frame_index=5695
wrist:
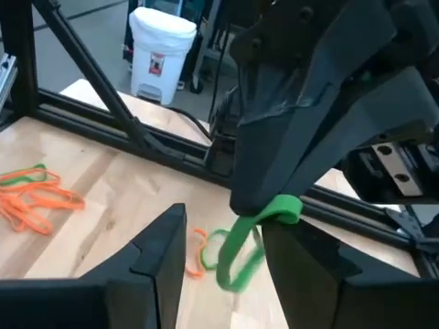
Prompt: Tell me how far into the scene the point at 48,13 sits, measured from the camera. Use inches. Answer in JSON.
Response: {"result_in": 15.3}

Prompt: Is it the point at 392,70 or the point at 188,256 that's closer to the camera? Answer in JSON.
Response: {"result": "point at 392,70"}

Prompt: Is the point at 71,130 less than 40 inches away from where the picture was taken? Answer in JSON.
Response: {"result": true}

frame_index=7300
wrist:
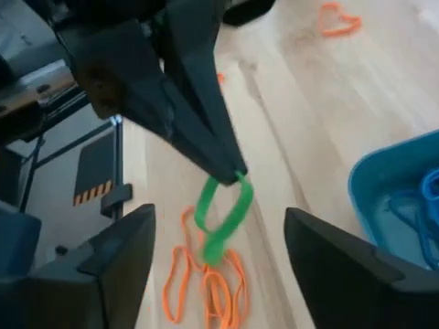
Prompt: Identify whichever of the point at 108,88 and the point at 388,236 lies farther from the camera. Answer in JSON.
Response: {"result": "point at 388,236"}

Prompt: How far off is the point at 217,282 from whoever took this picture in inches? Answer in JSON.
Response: {"result_in": 11.6}

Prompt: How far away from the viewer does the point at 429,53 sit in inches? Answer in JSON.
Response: {"result_in": 12.6}

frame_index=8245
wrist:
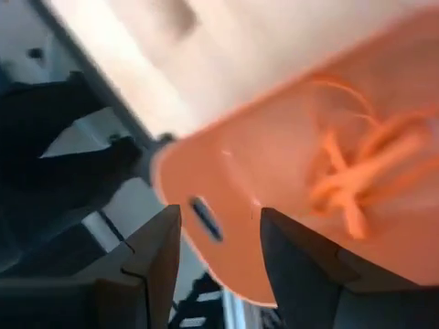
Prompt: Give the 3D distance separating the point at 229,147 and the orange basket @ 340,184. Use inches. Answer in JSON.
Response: {"result_in": 2.8}

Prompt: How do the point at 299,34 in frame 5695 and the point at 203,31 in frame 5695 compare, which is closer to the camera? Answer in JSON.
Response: {"result": "point at 299,34 in frame 5695"}

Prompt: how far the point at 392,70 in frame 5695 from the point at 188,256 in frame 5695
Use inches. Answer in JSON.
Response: {"result_in": 13.2}

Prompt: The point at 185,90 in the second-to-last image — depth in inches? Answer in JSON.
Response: {"result_in": 5.3}

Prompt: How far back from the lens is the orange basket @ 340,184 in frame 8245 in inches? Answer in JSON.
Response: {"result_in": 6.1}

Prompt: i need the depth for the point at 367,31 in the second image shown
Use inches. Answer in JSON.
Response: {"result_in": 14.6}

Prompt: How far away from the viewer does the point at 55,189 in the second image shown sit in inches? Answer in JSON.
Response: {"result_in": 76.0}

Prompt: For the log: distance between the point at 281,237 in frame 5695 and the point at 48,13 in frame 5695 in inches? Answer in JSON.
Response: {"result_in": 18.1}

